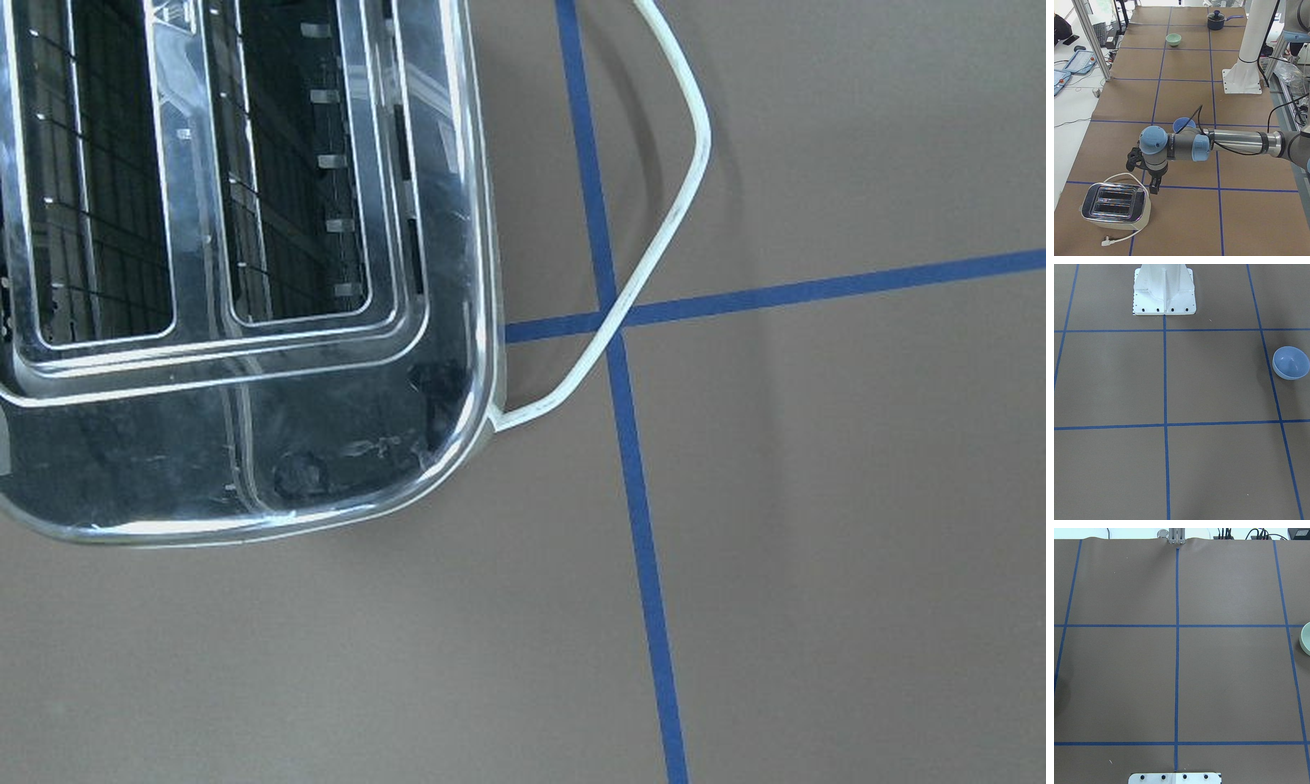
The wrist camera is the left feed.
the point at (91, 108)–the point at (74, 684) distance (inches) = 11.5
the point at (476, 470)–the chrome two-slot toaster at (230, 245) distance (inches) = 8.1
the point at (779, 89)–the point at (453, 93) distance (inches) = 9.8
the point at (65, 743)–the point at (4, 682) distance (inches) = 1.7
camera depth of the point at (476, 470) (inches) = 15.3
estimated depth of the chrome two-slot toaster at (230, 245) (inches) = 8.2
